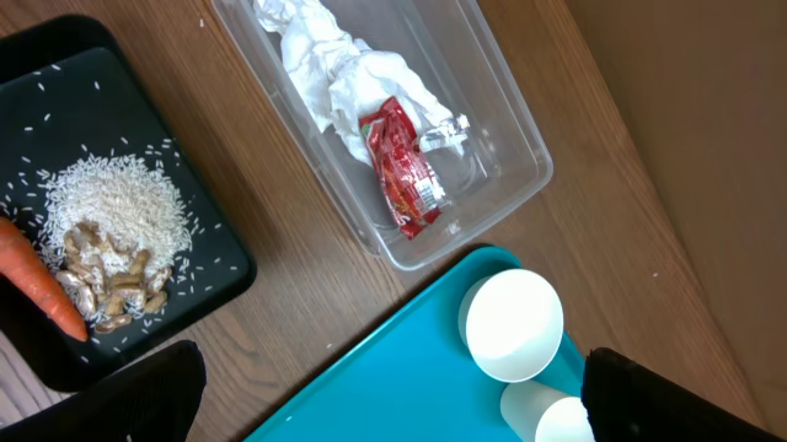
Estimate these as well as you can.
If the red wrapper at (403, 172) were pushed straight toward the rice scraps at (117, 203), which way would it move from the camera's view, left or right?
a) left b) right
a)
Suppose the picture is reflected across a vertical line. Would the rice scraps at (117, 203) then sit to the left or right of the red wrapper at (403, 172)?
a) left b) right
b)
